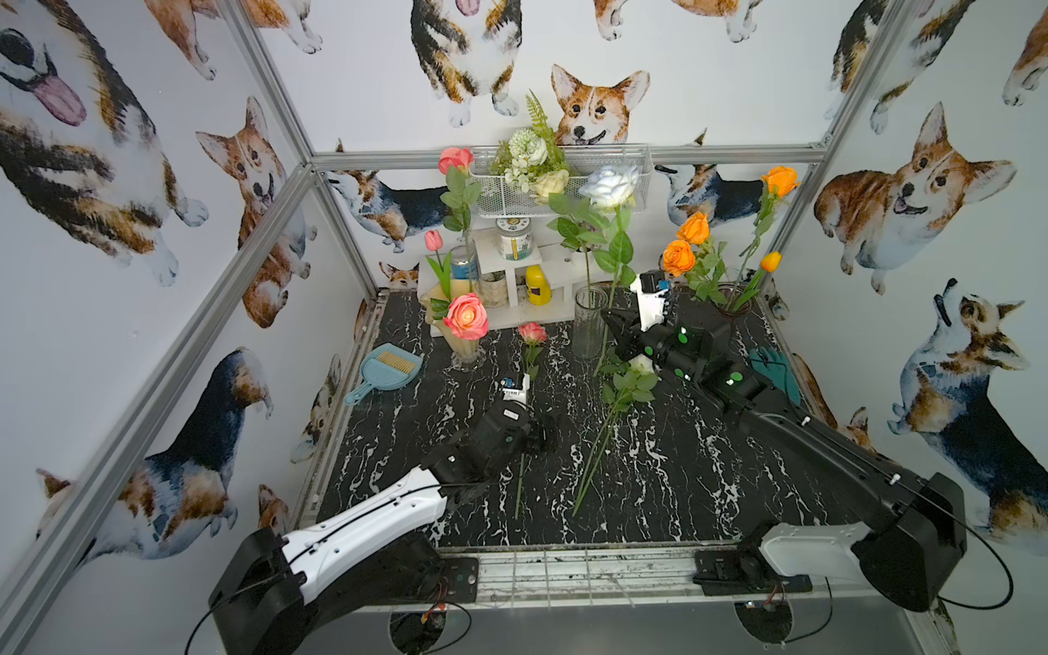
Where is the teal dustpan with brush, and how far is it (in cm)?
(390, 365), 105.1 cm
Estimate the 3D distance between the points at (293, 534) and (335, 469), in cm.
49.1
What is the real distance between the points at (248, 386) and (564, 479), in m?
0.637
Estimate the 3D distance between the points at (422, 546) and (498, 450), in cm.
23.9
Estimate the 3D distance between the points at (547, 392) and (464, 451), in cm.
41.8
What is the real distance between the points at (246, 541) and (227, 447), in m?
0.357
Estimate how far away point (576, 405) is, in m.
0.989
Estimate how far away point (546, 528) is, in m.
0.814
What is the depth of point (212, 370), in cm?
66.7
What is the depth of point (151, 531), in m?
0.562
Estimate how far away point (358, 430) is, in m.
0.961
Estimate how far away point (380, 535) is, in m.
0.480
